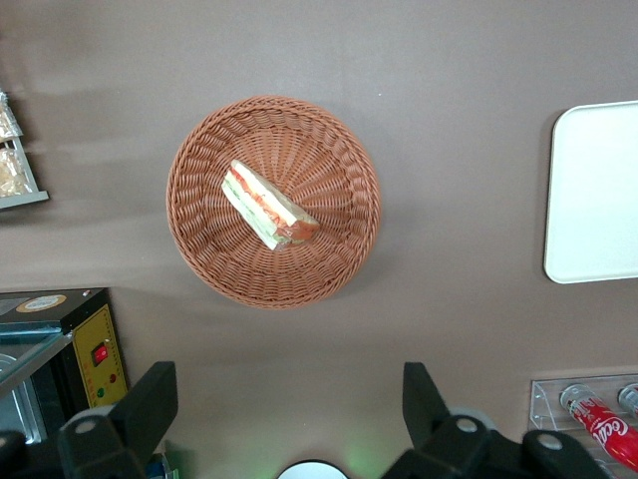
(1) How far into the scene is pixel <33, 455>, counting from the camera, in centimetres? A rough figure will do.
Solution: Its depth is about 10 cm.
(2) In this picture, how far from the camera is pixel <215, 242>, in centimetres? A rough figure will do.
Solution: Approximately 58 cm.
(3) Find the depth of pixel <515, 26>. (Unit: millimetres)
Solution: Estimated at 517 mm.
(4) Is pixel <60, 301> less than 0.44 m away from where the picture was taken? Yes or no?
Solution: no
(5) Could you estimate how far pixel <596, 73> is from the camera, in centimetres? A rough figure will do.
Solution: 53 cm, roughly.
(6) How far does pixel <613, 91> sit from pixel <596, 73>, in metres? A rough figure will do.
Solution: It comes to 0.04 m.
